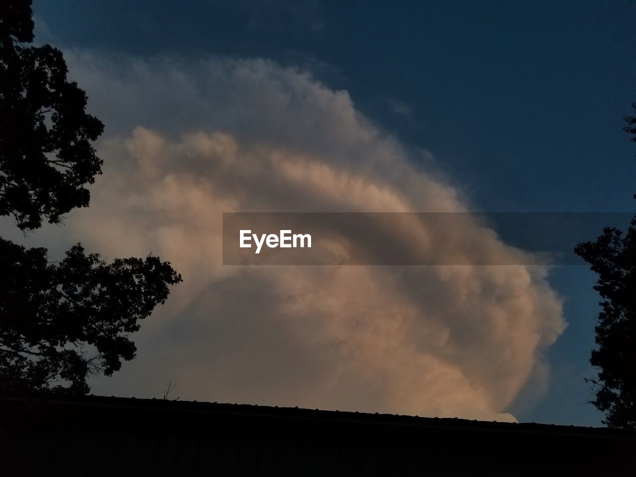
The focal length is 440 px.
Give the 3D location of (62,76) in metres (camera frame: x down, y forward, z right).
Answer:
(-6.20, 16.83, -9.74)

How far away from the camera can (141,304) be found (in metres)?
19.1

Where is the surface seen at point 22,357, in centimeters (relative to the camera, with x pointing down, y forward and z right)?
(470, 1748, -1174)

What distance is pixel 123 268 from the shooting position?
62.0 feet

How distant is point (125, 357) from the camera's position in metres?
19.0

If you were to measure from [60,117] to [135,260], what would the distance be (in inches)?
247

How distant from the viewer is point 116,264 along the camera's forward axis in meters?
18.9

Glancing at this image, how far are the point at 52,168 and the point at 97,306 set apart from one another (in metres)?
5.99

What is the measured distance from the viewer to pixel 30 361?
17578 mm

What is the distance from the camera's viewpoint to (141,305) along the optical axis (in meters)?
19.1

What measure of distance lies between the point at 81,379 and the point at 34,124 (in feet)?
33.3

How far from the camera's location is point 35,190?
16781 mm

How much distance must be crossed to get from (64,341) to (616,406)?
3267cm

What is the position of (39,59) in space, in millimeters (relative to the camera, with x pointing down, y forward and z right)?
(-6612, 16266, -10262)

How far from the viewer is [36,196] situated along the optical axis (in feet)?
55.3

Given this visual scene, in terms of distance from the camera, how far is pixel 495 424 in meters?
11.1
